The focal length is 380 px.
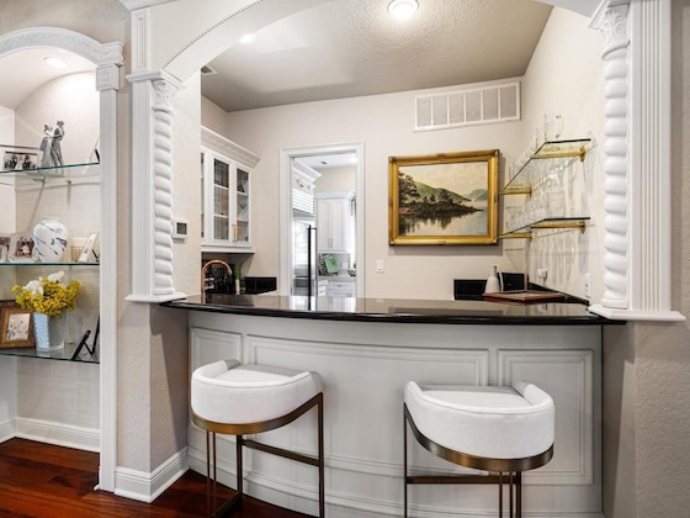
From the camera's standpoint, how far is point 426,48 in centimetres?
288

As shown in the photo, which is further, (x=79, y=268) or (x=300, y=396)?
(x=79, y=268)

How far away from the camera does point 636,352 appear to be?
1.37 meters

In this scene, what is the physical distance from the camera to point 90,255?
222cm

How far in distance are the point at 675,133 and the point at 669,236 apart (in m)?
0.36

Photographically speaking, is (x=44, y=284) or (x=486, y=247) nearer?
(x=44, y=284)

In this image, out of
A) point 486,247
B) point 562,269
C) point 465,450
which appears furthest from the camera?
point 486,247

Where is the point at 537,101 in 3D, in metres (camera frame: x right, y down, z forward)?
(1.47, -1.20, 2.91)

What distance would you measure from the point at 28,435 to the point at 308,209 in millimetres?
3432

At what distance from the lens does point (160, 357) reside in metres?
2.00

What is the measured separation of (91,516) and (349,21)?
3.16 meters

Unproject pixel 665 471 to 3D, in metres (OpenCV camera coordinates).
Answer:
(1.14, 0.76, 1.37)

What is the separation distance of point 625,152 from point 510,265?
221cm

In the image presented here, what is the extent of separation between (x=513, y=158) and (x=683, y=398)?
255cm

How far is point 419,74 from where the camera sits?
3.30 meters

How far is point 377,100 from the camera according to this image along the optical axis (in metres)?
3.72

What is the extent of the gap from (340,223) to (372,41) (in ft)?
11.8

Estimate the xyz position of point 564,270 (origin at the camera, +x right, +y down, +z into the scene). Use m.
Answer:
(1.30, 0.07, 2.27)

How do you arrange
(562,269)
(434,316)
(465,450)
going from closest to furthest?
(465,450), (434,316), (562,269)

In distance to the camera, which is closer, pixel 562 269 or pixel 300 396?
pixel 300 396

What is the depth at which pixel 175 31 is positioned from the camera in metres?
1.89

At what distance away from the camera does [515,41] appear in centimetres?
281

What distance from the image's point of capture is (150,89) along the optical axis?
1.91 metres
